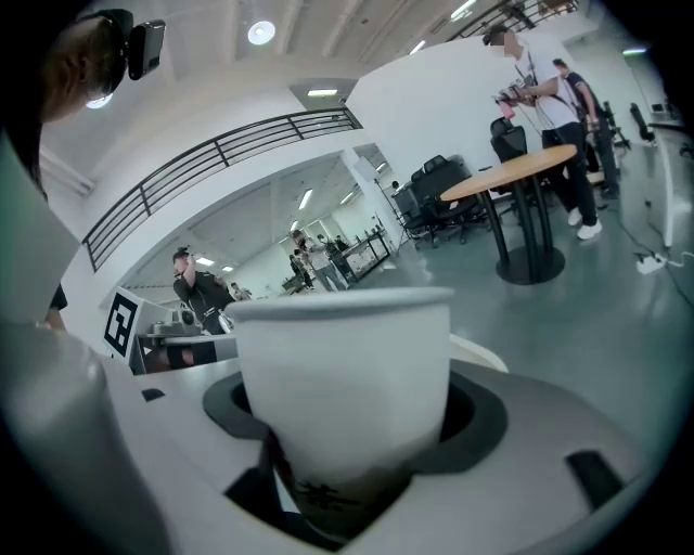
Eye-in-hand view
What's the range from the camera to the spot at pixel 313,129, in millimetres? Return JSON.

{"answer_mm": 2659}

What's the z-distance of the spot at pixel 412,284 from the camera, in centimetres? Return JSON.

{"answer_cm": 176.3}

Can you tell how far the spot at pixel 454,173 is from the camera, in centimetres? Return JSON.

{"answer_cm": 178.6}

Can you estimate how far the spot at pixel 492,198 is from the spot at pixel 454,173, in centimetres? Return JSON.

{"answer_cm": 103.0}

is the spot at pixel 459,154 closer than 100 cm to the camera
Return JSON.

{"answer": false}

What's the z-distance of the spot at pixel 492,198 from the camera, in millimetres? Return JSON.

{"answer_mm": 2076}

